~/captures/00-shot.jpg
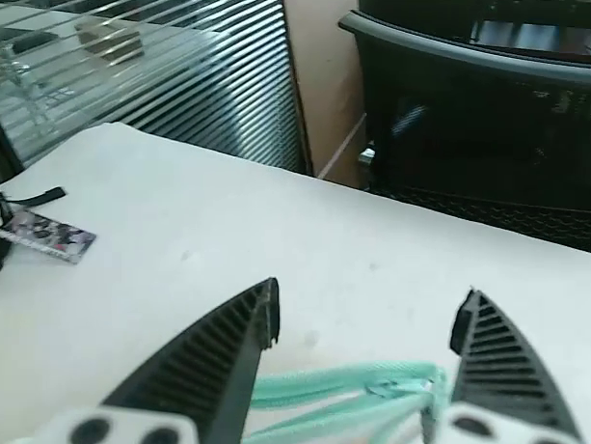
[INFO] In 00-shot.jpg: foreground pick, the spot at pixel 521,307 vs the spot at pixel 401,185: the spot at pixel 521,307
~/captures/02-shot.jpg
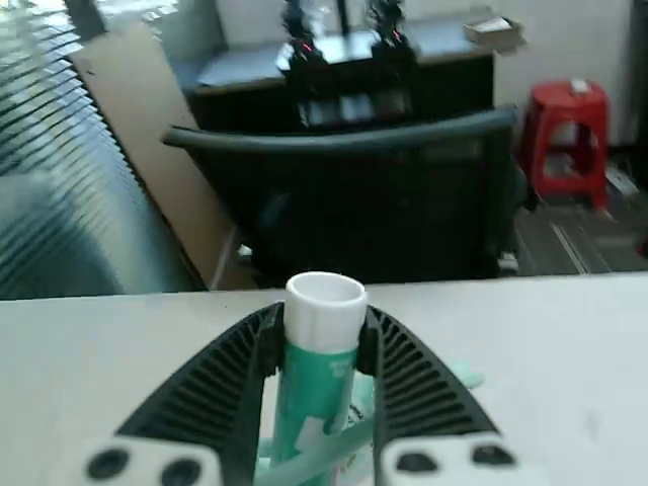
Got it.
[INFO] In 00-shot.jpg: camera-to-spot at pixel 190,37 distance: 0.96 m
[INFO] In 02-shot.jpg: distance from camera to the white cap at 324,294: 0.13 m
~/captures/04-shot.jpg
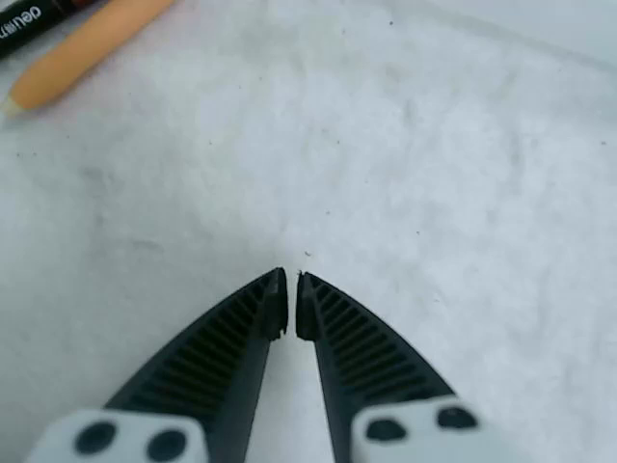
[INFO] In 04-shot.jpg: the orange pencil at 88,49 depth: 0.16 m
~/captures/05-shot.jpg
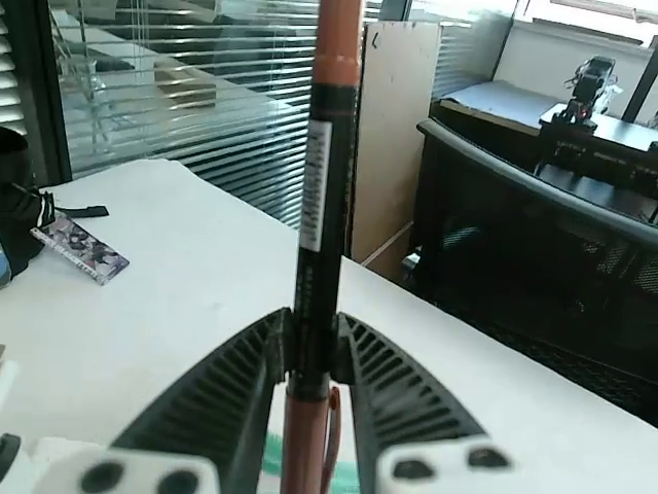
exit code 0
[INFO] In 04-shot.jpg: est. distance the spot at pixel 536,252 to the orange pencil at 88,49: 0.19 m
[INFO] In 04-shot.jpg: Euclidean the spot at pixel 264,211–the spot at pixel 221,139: 0.03 m
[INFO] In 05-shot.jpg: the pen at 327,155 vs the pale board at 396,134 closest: the pen
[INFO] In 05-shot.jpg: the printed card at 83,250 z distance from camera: 0.55 m
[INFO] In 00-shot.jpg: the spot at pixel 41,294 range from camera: 0.52 m
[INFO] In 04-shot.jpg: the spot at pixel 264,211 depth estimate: 0.17 m
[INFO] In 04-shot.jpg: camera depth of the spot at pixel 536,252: 0.17 m
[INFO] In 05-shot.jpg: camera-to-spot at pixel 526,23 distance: 1.82 m
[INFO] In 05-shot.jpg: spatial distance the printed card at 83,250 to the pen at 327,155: 0.52 m
